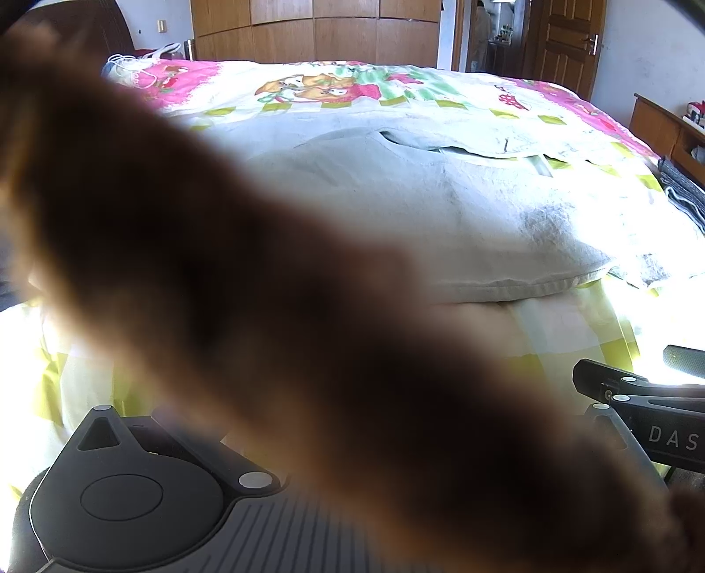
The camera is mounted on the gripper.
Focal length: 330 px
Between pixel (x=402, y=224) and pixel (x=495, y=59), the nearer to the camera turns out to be pixel (x=402, y=224).
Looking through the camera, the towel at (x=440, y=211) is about 10.0in away.
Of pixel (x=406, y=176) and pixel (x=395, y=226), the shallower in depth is pixel (x=395, y=226).
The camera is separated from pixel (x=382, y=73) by 29.1in.
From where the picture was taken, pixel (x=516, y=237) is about 9.2in away.
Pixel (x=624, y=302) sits 7.6in from the camera.
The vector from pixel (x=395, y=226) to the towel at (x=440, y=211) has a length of 1.8in.
